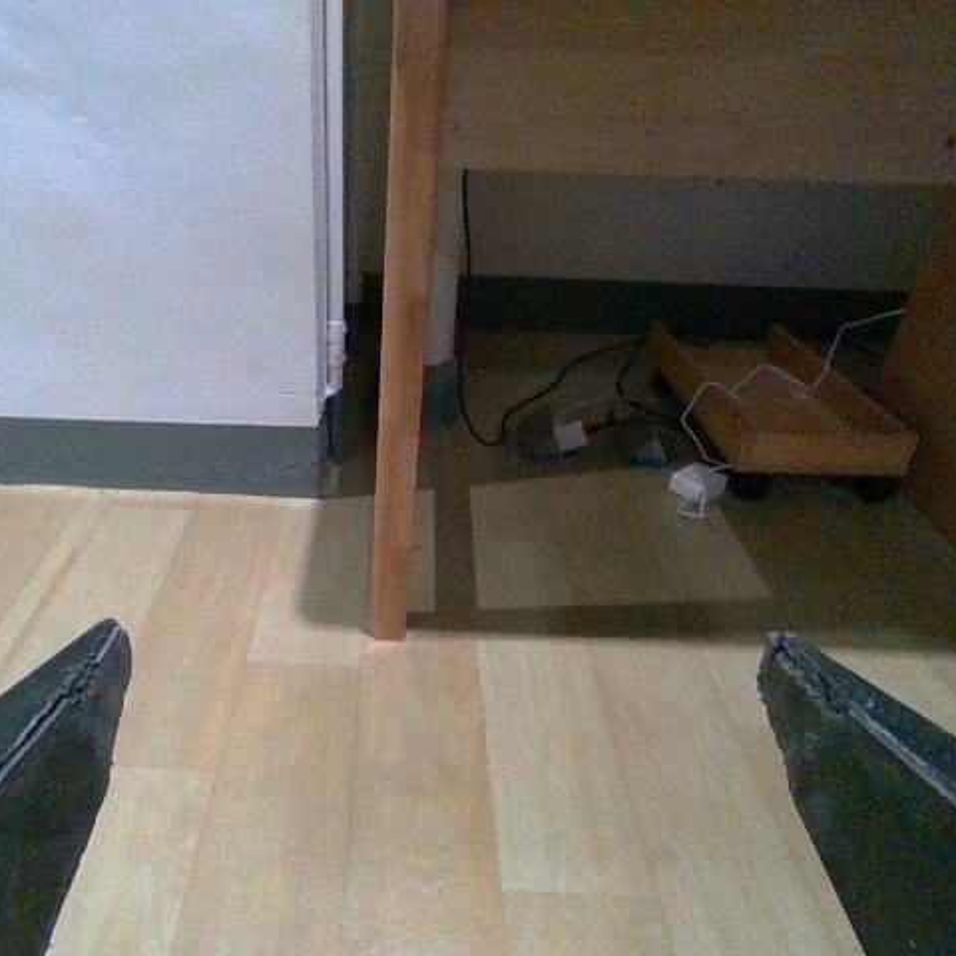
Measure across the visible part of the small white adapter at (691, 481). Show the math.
Physical span ≈ 7.0 cm
Opposite edges: (674, 473), (722, 495)
Apparent span = √((722 − 674)² + (495 − 473)²) = 53 px
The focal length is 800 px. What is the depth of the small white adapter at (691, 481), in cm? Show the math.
Distance from the camera = focal length × physical span / apparent span = 800 × 7.0 / 53 = 105.7 cm
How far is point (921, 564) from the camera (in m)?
1.006
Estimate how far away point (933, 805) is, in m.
0.074
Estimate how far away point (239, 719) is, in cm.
77.2
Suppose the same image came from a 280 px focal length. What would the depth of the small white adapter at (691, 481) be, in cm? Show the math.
Distance from the camera = focal length × physical span / apparent span = 280 × 7.0 / 53 = 37.0 cm
